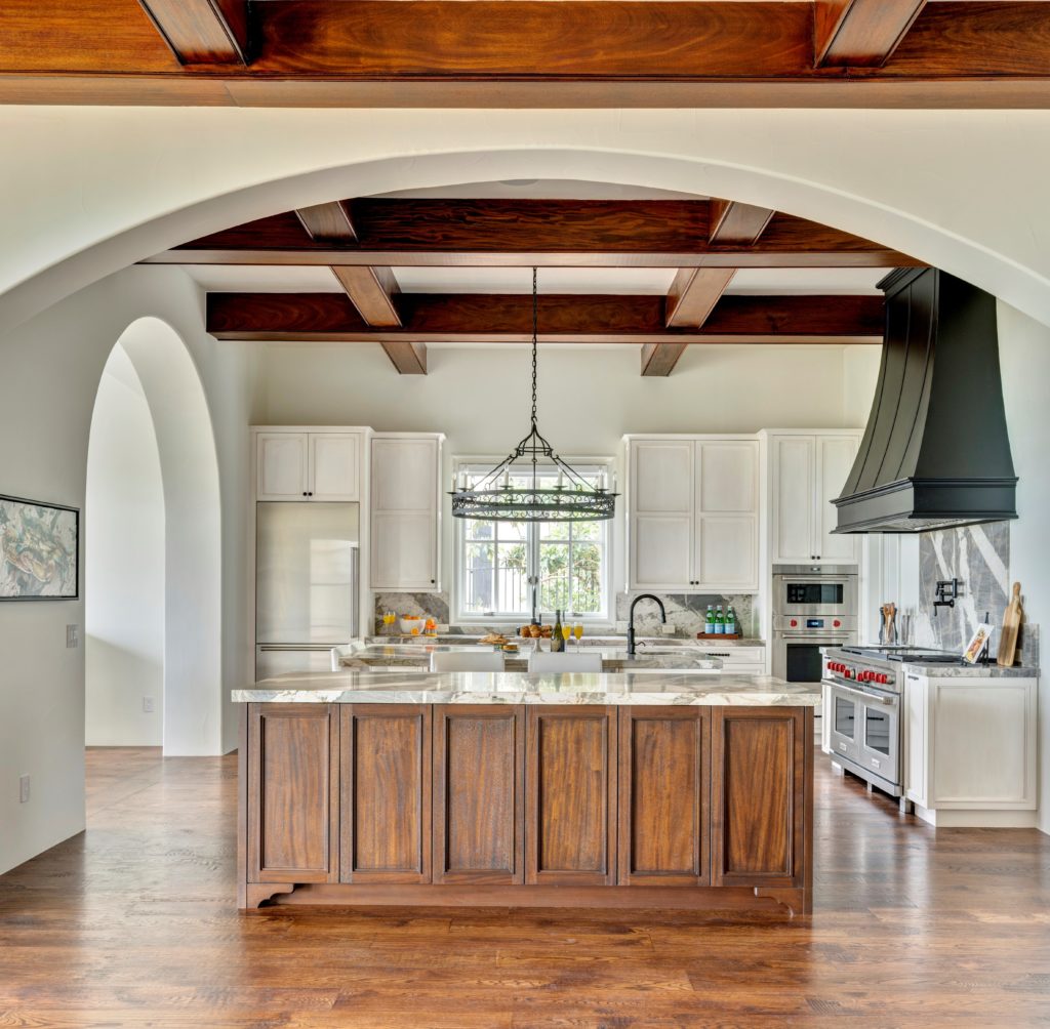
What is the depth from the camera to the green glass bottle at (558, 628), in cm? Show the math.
Edge pixels: (558, 609), (558, 652)
True span across the line of sight ≈ 23.3 cm
Span in pixels = 652 - 609 = 43 px
Focal length ≈ 1020 px
Distance from the camera = focal length × true span / span in pixels = 1020 × 23.3 / 43 = 552.7 cm
